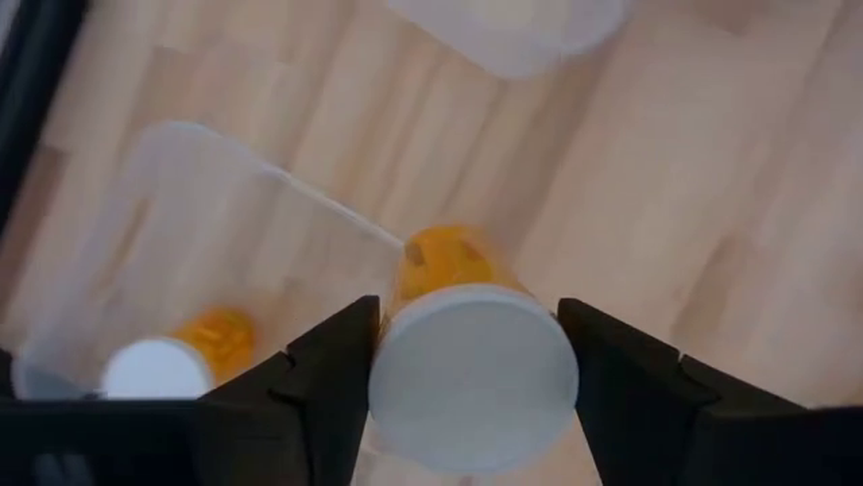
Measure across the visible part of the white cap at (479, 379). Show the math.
Physical size ≈ 4.4 cm
Edge pixels: (371, 379), (577, 379)
Size in pixels = 577 - 371 = 206 px
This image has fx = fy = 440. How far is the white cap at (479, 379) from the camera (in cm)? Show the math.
Depth = focal length · physical size / size in pixels = 440 · 4.4 / 206 = 9.4 cm
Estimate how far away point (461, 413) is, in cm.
9.5
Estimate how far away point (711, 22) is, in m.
0.25
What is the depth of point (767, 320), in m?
0.28
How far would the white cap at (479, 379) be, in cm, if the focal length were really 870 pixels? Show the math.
Depth = focal length · physical size / size in pixels = 870 · 4.4 / 206 = 18.6 cm
